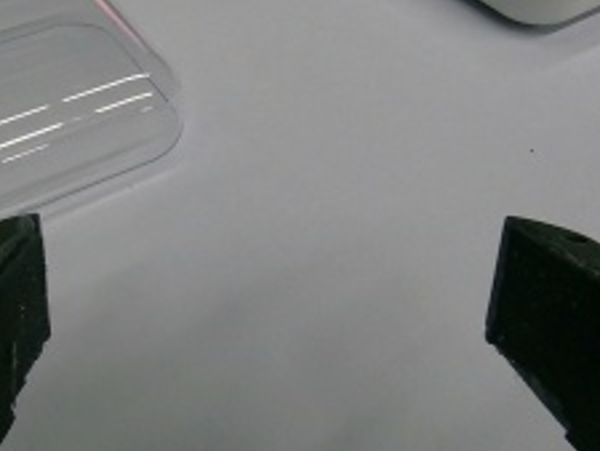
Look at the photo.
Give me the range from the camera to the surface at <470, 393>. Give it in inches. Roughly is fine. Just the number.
7
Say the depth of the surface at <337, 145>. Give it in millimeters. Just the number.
218
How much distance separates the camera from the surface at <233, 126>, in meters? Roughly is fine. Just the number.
0.22
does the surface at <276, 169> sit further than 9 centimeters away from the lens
Yes.
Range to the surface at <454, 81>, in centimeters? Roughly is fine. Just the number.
25
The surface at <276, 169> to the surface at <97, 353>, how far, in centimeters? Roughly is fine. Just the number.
9
